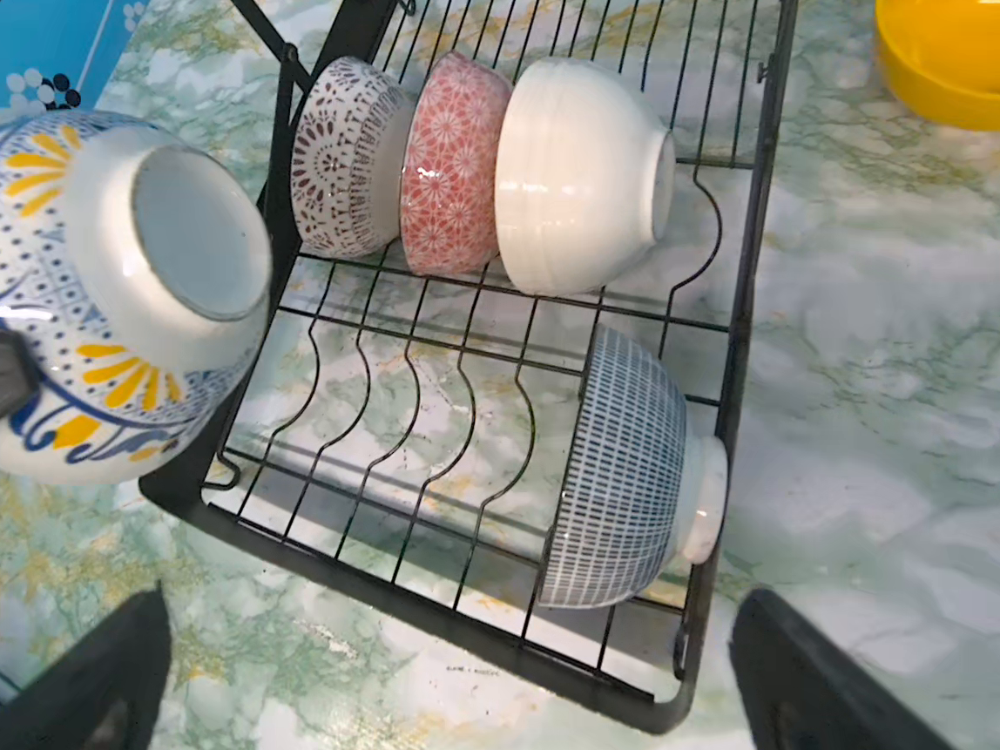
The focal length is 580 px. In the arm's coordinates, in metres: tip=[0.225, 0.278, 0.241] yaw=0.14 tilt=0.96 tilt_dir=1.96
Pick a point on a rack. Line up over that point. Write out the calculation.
Rack: pixel (375, 464)
Where the gripper would land: (564, 611)
Error right in the image ≈ -0.114 m
Error up in the image ≈ 0.070 m
Image right, in the arm's axes = (cos(yaw), sin(yaw)) = (cos(0.14), sin(0.14)) = (0.990, 0.140)
Image up, in the arm's axes = (-sin(yaw), cos(yaw)) = (-0.140, 0.990)
Move = error right * image right + error up * image up = -0.114 * (0.990, 0.140) + 0.070 * (-0.140, 0.990) = (-0.123, 0.053) m
Goal = tip + move = (0.225, 0.278) + (-0.123, 0.053) = (0.102, 0.331) m
Distance to move = sqrt((-0.123)^2 + 0.053^2) = 0.134 m
Already lined up (within 0.02 m)? 0.134 >= 0.02, so no
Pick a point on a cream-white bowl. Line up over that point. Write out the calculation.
Cream-white bowl: pixel (584, 166)
Where the gripper would land: (564, 611)
Error right in the image ≈ 0.027 m
Error up in the image ≈ 0.166 m
Image right, in the arm's axes = (cos(yaw), sin(yaw)) = (cos(0.14), sin(0.14)) = (0.990, 0.140)
Image up, in the arm's axes = (-sin(yaw), cos(yaw)) = (-0.140, 0.990)
Move = error right * image right + error up * image up = 0.027 * (0.990, 0.140) + 0.166 * (-0.140, 0.990) = (0.003, 0.168) m
Goal = tip + move = (0.225, 0.278) + (0.003, 0.168) = (0.228, 0.446) m
Distance to move = sqrt(0.003^2 + 0.168^2) = 0.168 m
Already lined up (within 0.02 m)? 0.168 >= 0.02, so no
